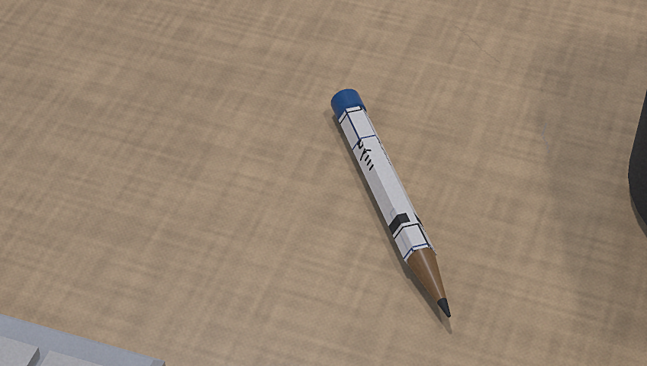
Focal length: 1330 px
1. Under 200 millimetres from the camera, the surface at [429, 292]?
No.
2. So how far away from us is the surface at [439, 199] in this picture in millimeters? Leave out the unit.
379
3. Distance of the pencil at [389, 193] relative to the surface at [384, 200] in millimeters? Leave out the unit.
2
4. i need the depth for the pencil at [389, 193]
Use millimeters. Leave out the unit.
368
